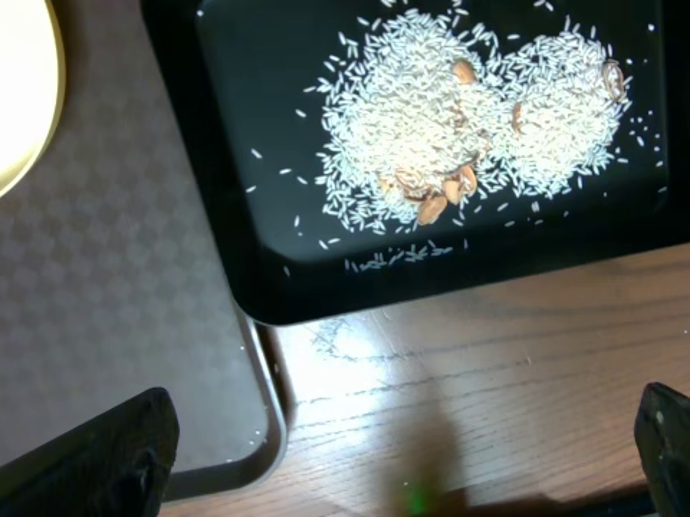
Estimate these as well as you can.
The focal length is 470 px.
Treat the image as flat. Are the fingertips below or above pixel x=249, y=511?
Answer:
above
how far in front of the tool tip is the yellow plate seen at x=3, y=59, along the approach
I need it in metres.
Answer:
0.191 m
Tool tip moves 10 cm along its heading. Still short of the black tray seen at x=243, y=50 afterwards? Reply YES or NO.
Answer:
YES
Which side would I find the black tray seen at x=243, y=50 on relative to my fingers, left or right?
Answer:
left
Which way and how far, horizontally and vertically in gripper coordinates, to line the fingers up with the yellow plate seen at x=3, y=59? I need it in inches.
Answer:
left by 8.2 in, then up by 2.5 in
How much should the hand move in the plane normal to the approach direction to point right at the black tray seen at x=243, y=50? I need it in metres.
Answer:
left by 0.084 m, then up by 0.068 m
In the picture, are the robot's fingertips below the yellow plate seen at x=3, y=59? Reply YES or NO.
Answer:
YES
